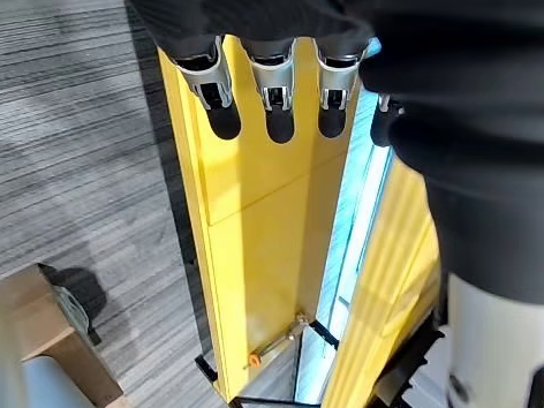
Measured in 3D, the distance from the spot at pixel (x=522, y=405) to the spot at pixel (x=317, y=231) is 1.026 metres.
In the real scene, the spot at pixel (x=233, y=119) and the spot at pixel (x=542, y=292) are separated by 0.142 metres, point to point.
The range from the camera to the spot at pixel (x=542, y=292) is 0.059 metres.
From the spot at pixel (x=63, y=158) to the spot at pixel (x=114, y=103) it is 0.136 metres.
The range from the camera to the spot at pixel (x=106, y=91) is 0.687 metres.
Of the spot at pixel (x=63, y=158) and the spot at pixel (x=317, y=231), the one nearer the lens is the spot at pixel (x=63, y=158).
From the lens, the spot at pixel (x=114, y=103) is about 0.708 metres away.
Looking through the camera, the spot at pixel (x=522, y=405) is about 0.074 metres away.
